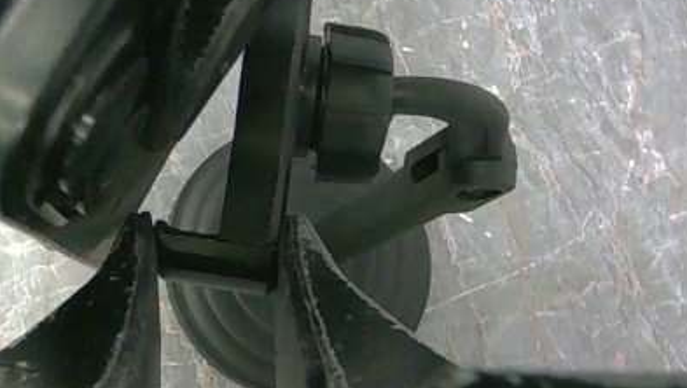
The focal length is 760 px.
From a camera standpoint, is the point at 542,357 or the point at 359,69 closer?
the point at 359,69

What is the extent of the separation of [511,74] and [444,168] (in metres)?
0.207

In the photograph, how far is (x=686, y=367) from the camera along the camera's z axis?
1.238 ft

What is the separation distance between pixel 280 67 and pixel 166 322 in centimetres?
19.0

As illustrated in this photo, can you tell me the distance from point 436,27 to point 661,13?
0.450ft

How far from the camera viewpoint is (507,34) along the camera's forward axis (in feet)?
1.287

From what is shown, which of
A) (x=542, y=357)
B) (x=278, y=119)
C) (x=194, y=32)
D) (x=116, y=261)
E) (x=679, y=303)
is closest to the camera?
(x=194, y=32)

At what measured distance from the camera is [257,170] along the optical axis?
0.134 m

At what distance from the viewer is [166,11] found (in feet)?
0.270

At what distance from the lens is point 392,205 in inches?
8.67

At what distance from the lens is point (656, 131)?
40.8 cm

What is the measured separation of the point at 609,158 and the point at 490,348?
4.66 inches

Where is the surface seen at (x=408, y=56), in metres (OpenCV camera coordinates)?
(0.030, -0.066, 0.368)

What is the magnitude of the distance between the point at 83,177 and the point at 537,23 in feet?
1.174

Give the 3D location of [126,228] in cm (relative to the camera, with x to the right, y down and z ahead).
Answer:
(-3.9, 0.6, 13.2)

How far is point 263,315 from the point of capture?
0.973 feet

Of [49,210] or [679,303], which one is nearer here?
[49,210]

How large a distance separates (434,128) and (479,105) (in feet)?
0.586

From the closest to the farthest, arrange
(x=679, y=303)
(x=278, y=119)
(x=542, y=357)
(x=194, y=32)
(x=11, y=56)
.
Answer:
(x=11, y=56)
(x=194, y=32)
(x=278, y=119)
(x=542, y=357)
(x=679, y=303)

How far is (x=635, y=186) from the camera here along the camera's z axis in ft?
1.295

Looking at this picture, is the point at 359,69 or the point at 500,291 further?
the point at 500,291

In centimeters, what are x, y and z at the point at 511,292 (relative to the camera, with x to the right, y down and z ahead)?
(7.3, 4.3, 35.6)

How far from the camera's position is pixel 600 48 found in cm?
41.0
